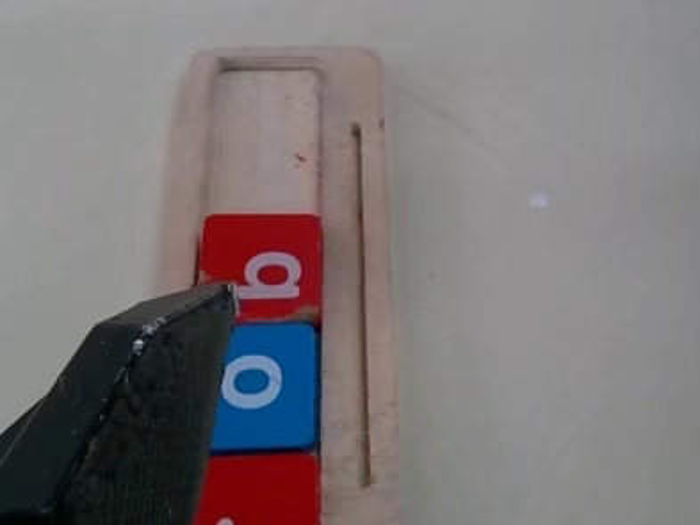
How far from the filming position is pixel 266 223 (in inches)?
7.19

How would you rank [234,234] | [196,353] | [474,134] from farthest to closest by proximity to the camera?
[474,134] → [234,234] → [196,353]

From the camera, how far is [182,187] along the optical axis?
0.195 m

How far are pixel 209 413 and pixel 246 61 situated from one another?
15.1 centimetres

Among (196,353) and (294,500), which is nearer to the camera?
(196,353)

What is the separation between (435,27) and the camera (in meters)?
0.231

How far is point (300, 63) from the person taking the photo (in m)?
0.218

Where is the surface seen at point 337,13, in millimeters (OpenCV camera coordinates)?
(-4, -83, 233)

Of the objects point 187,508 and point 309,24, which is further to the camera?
point 309,24

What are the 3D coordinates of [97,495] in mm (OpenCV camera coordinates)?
(-22, 21, 64)

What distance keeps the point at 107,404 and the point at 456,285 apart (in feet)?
0.427

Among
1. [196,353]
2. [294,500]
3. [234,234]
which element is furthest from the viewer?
[234,234]

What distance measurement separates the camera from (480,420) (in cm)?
16.9

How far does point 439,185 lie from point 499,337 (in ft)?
0.161

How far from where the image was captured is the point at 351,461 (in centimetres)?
16.0

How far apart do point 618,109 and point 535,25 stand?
43 millimetres

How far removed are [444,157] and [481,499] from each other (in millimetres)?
98

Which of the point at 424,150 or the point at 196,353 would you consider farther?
the point at 424,150

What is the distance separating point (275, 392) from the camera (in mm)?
163

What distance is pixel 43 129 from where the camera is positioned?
207 mm

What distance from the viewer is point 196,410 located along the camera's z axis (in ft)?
0.286

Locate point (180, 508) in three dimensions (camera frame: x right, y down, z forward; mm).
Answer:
(-19, 28, 82)

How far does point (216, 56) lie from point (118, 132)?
3.8 centimetres
